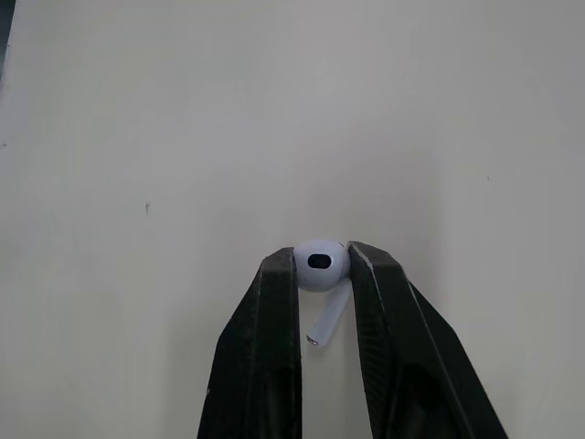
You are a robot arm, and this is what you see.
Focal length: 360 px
the spot at pixel x=289, y=175 minus the small glossy white plastic earbud located at x=320, y=263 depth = 0.028 metres
spatial distance the spot at pixel x=239, y=329 to the small glossy white plastic earbud located at x=320, y=263 = 0.034 metres
the spot at pixel x=294, y=222 or the spot at pixel x=222, y=355 in front = The spot at pixel x=222, y=355
line length the spot at pixel x=222, y=355 to the spot at pixel x=289, y=175 = 0.073 metres
the spot at pixel x=420, y=199 farther than the spot at pixel x=276, y=309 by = 0.054 metres
sensor-to-spot at pixel x=387, y=405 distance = 0.064 metres
depth to the spot at pixel x=239, y=329 = 0.068 metres
distance from the spot at pixel x=276, y=309 to the spot at pixel x=387, y=405 = 0.026 metres
